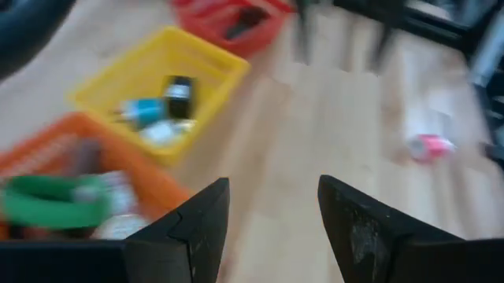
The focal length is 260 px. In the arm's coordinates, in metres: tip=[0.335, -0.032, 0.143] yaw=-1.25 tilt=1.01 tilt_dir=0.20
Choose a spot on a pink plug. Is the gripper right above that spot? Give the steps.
Pink plug: pixel (429, 145)
Spot straight below the gripper: (233, 266)
Offset right in the picture ≈ 0.239 m
Offset up in the picture ≈ 0.144 m
Picture right, in the arm's axes = (cos(yaw), sin(yaw)) = (cos(-1.25), sin(-1.25)) = (0.315, -0.949)
Picture up, in the arm's axes = (-sin(yaw), cos(yaw)) = (0.949, 0.315)
Move = offset right * picture right + offset up * picture up = 0.239 * (0.315, -0.949) + 0.144 * (0.949, 0.315) = (0.212, -0.181) m
New position = tip + move = (0.335, -0.032) + (0.212, -0.181) = (0.547, -0.213) m
Distance to move = sqrt(0.212^2 + (-0.181)^2) = 0.279 m
Lined up (within 0.02 m)? 0.279 >= 0.02, so no
